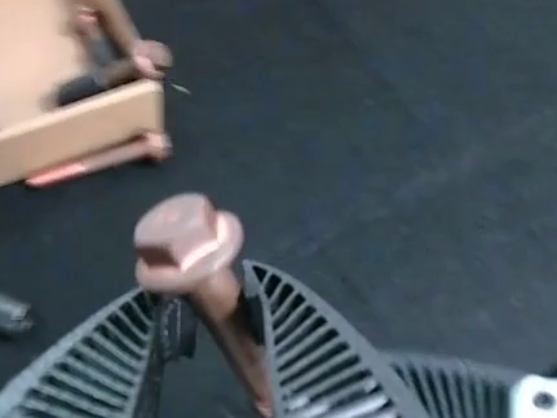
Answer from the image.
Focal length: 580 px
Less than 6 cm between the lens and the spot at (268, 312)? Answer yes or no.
no
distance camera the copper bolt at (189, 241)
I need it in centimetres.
roughly 10.8 cm
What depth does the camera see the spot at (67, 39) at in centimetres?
roughly 38.7 cm
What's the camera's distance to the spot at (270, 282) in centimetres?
roughly 12.1 cm
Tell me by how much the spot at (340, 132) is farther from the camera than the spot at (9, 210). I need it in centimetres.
roughly 5.4 cm
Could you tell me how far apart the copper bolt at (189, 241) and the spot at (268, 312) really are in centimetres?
roughly 2.0 cm
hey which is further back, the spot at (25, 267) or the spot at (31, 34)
the spot at (31, 34)
